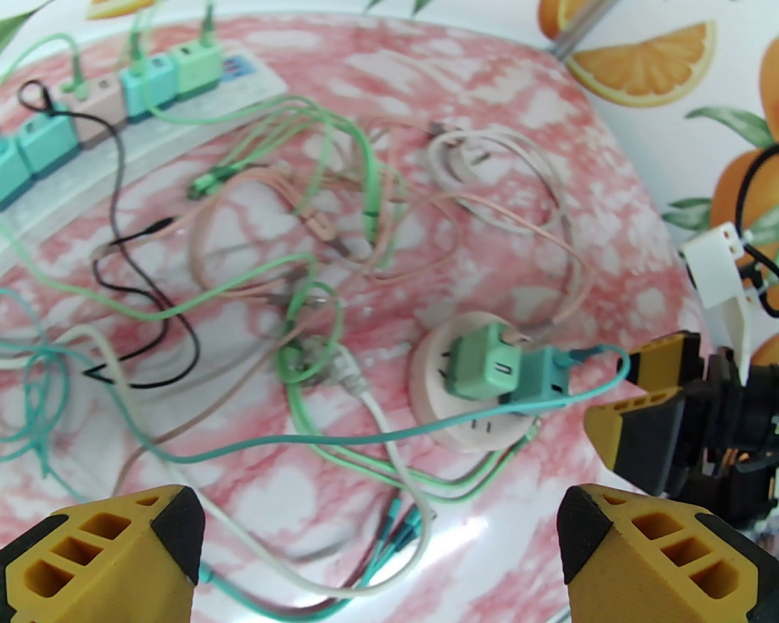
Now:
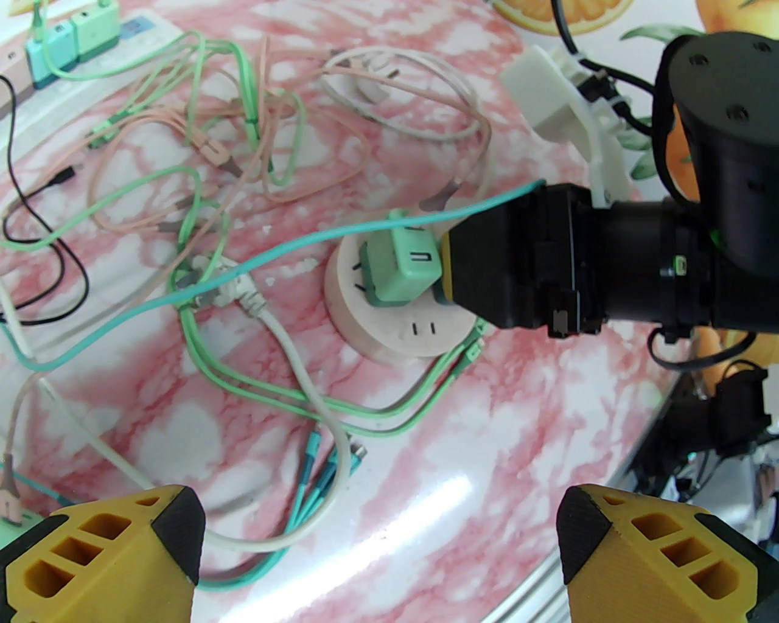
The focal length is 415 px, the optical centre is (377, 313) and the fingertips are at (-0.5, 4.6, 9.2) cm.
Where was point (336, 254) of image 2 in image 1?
[429, 341]
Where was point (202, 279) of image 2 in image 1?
[318, 364]
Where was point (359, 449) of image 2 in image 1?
[432, 513]
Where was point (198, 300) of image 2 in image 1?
[311, 380]
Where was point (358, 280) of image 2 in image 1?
[443, 367]
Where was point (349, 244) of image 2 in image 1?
[444, 334]
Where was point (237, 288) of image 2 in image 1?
[344, 371]
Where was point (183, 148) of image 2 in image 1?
[288, 215]
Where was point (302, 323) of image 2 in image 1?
[394, 403]
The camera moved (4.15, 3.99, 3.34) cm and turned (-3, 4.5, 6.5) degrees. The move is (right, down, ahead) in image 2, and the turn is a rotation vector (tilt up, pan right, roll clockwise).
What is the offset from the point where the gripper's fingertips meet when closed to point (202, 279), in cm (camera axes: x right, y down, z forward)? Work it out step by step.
Match in image 1: (318, 364)
Lens distortion: too large to triangulate
Depth by eye ≈ 20.6 cm
Right of the camera ≈ -9.4 cm
Down from the camera ≈ -1.8 cm
From the fingertips = (right, down, depth) − fingertips = (-9.4, -1.8, 20.6) − (-0.5, 4.6, 9.2) = (-8.9, -6.4, 11.4) cm
Between the fingers? no
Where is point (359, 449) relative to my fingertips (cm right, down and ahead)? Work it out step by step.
Match in image 1: (432, 513)
Lens distortion: too large to triangulate
Depth by eye ≈ 23.1 cm
Right of the camera ≈ -1.1 cm
Down from the camera ≈ 7.9 cm
From the fingertips = (right, down, depth) − fingertips = (-1.1, 7.9, 23.1) − (-0.5, 4.6, 9.2) = (-0.6, 3.3, 13.9) cm
Between the fingers? no
